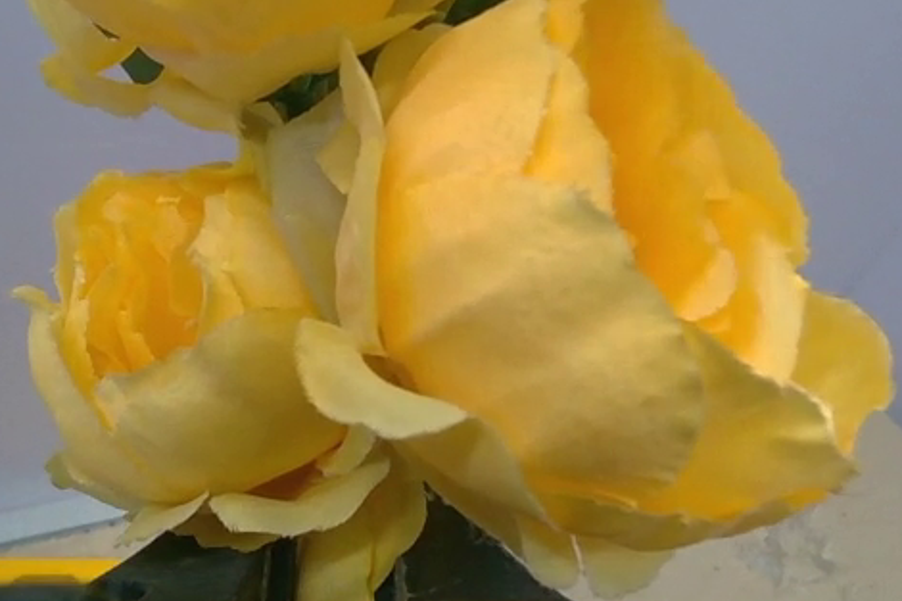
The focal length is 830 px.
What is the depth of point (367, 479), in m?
0.087
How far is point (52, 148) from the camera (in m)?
0.362
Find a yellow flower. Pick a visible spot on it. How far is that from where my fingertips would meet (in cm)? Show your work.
Where the fingertips would meet: at (350, 431), depth ≈ 14.8 cm
Yellow flower: at (588, 350), depth ≈ 6.5 cm
Forward = object depth − fingertip depth = 6.5 − 14.8 = -8.3 cm
Right of the fingertips ≈ 2.3 cm
Down from the fingertips ≈ -2.0 cm
Distance = √(forward² + right² + down²) = √((-8.3)² + 2.3² + (-2.0)²) = 8.8 cm
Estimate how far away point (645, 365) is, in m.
0.063
